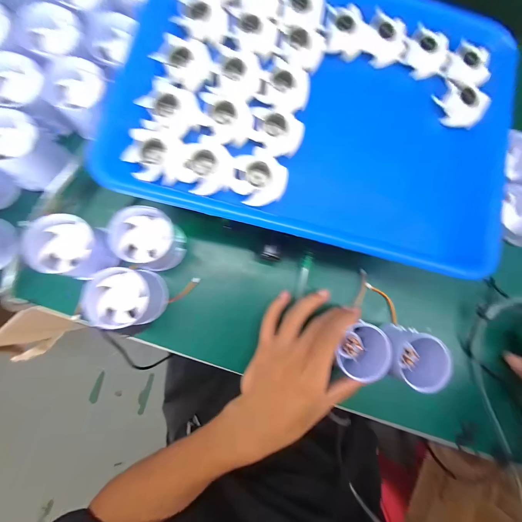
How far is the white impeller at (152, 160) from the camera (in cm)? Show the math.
Edges: (122, 151), (177, 164)
True span ≈ 4.5 cm
Apparent span = √((177 - 122)² + (164 - 151)²) = 57 px
Focal length ≈ 250 px
Distance = focal length × true span / apparent span = 250 × 4.5 / 57 = 19.7 cm
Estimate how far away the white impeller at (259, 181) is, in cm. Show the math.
Edges: (231, 180), (288, 179)
True span ≈ 4.7 cm
Apparent span = √((288 - 231)² + (180 - 179)²) = 57 px
Distance = focal length × true span / apparent span = 250 × 4.7 / 57 = 20.6 cm
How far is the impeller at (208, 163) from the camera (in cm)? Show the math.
Edges: (204, 137), (204, 196)
True span ≈ 4.9 cm
Apparent span = 196 - 137 = 59 px
Distance = focal length × true span / apparent span = 250 × 4.9 / 59 = 20.8 cm
